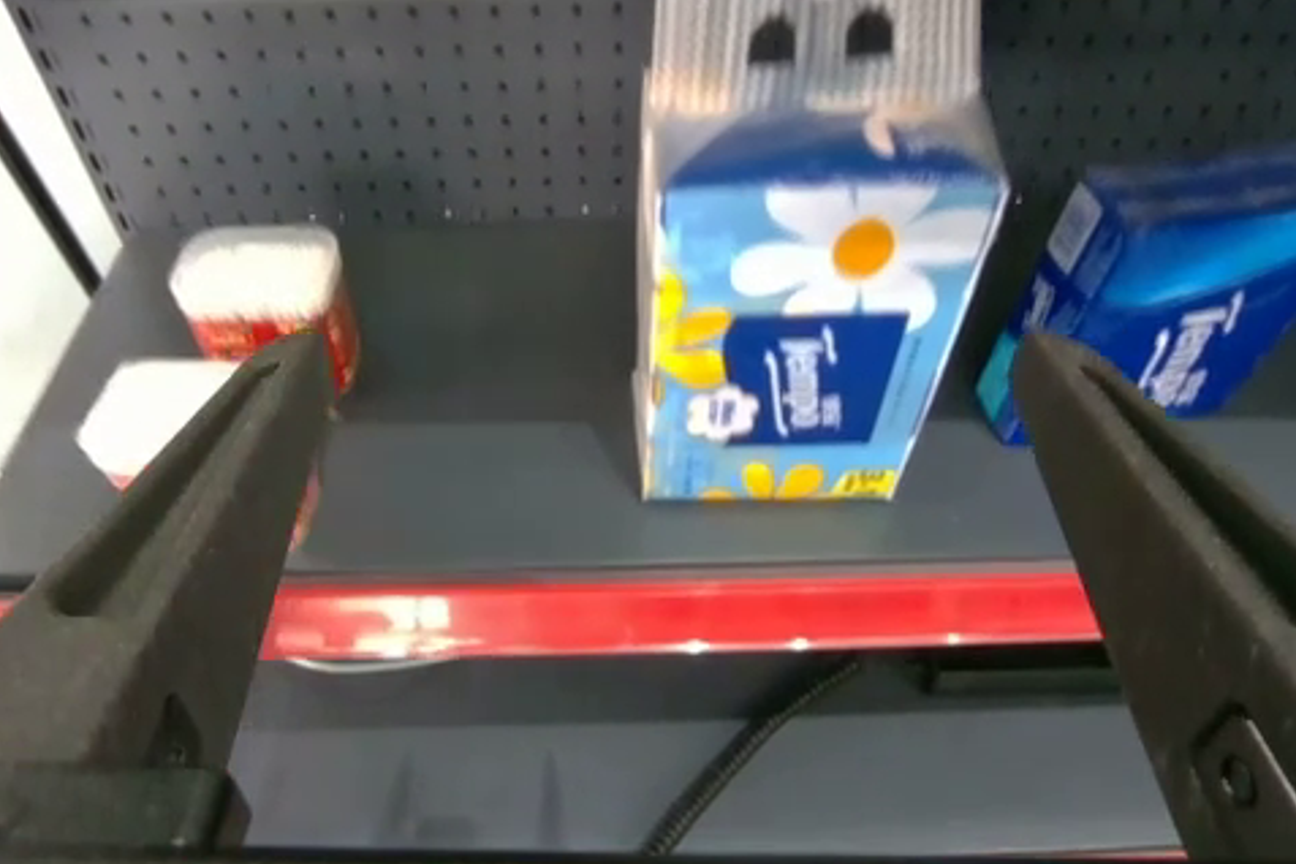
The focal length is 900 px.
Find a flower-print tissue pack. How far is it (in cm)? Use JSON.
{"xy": [827, 188], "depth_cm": 33.7}
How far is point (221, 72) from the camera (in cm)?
55.8
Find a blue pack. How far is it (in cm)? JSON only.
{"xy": [1194, 254], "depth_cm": 41.7}
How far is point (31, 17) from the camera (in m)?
0.531
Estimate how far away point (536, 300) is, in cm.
58.7
